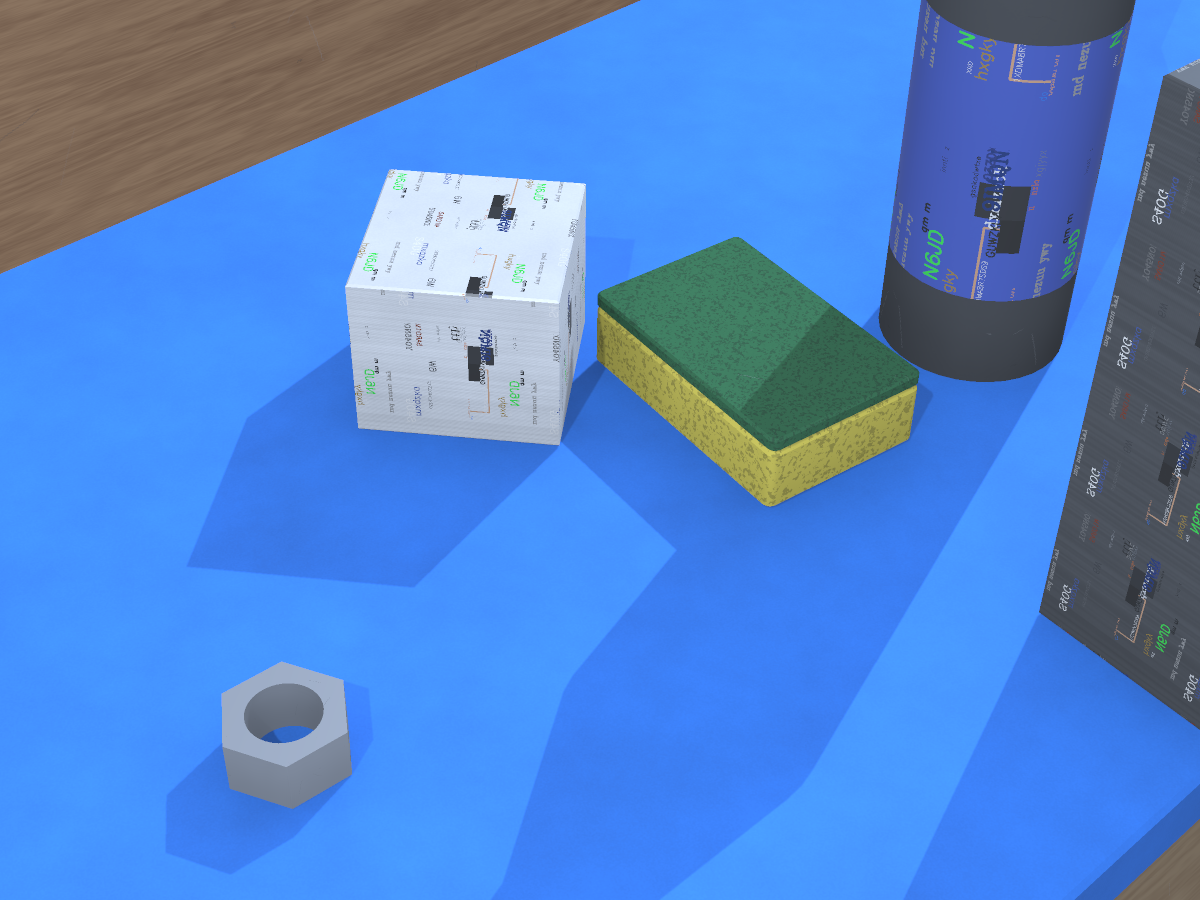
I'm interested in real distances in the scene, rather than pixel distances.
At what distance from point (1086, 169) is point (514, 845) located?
1.088ft

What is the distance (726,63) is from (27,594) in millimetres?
464

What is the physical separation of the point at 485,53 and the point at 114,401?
20.47 inches

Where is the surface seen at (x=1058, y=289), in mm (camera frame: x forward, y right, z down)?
(738, 180, -63)

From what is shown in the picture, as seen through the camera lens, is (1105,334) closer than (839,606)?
Yes

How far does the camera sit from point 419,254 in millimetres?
700

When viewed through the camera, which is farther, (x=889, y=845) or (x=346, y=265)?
(x=346, y=265)

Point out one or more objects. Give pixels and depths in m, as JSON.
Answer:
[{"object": "box", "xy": [468, 306], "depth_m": 0.684}, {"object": "sponge", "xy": [755, 369], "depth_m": 0.706}]

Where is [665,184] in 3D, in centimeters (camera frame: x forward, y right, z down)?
(86.5, 3.0, -12.2)

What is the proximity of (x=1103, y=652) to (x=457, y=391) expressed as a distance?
0.829 ft

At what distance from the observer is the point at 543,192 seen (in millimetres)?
733

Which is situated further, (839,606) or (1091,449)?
(839,606)

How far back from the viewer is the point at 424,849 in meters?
0.58

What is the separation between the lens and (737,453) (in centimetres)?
69.8

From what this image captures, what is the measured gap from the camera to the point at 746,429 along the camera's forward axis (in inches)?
27.01

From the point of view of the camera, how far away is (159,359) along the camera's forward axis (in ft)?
2.50

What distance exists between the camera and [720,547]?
68.1cm

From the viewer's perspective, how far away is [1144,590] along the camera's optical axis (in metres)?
0.61
